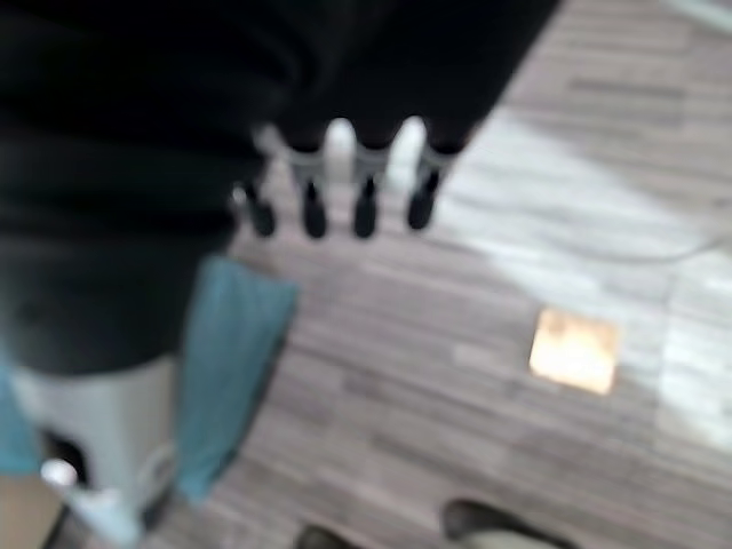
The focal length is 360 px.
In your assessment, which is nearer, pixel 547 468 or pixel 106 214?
pixel 106 214

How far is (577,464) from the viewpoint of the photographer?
1.597ft

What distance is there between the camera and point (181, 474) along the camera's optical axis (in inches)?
22.96

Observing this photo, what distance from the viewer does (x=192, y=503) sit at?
0.607 m

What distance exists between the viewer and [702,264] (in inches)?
20.81

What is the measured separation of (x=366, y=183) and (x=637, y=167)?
2.280 ft

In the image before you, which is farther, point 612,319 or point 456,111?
point 612,319

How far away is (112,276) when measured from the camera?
0.075 metres

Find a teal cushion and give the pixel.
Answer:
(228,366)

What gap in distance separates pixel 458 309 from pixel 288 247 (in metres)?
0.347

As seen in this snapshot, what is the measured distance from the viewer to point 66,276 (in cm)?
7.2

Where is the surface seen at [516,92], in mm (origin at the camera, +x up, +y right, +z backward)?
(398, 334, -722)

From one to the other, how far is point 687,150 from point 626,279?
0.857ft

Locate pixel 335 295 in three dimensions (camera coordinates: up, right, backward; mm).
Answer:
(-7, -24, -660)

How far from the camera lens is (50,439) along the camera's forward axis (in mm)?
112

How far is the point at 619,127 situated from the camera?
25.12 inches

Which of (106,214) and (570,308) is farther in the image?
(570,308)

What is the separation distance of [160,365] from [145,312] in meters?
0.023

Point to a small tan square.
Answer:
[571, 349]
